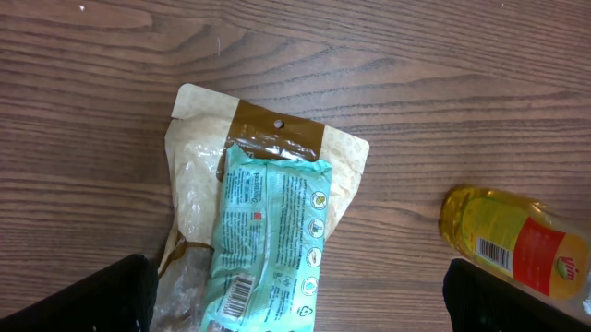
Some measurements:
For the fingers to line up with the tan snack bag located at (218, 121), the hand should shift 5.5 cm to the left.
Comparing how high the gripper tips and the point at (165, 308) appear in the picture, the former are higher.
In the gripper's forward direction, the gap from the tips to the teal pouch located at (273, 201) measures 9.9 cm.
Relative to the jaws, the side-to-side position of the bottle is 14.8 cm to the right.
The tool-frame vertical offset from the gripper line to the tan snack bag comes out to 0.7 cm up.
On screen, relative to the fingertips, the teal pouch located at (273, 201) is higher.
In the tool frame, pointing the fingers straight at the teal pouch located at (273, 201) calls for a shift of 1.4 cm to the left and 3.7 cm down.
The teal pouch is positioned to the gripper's left.
